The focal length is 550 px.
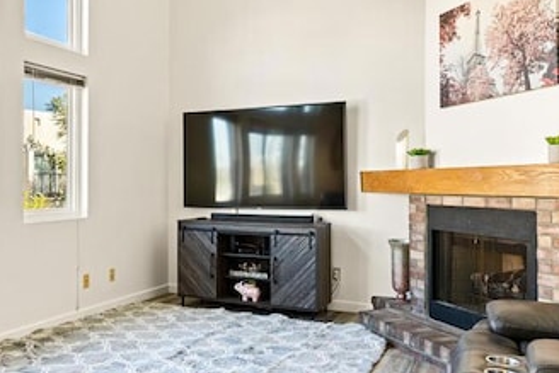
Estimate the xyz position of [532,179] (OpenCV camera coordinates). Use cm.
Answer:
(130, -3, 298)

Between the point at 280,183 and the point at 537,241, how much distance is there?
7.47 ft

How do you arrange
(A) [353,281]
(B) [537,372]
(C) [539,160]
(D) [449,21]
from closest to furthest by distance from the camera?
(B) [537,372] < (C) [539,160] < (D) [449,21] < (A) [353,281]

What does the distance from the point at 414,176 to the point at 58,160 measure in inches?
106

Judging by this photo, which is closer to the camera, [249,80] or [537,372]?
[537,372]

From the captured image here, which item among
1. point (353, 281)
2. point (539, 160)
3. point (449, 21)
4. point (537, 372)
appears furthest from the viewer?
point (353, 281)

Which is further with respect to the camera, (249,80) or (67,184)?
(249,80)

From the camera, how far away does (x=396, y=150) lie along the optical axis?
14.8 feet

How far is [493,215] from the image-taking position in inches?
136

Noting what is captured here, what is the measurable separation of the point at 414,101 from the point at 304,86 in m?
0.97

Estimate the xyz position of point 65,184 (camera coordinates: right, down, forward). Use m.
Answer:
(-1.72, -0.01, 4.32)

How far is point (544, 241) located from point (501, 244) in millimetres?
455

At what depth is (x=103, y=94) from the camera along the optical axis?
15.0 ft

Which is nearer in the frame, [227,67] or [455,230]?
[455,230]

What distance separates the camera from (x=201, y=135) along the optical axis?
203 inches

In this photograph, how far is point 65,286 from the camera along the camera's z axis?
4.14 metres

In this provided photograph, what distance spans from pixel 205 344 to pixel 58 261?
1.34m

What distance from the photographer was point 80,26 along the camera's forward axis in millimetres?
4402

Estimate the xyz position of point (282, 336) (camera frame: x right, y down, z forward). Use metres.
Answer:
(0.01, 1.07, 3.93)

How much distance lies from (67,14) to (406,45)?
276 cm

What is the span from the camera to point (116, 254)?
4711mm

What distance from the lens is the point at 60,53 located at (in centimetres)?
412

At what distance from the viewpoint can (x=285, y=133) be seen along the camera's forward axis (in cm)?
487
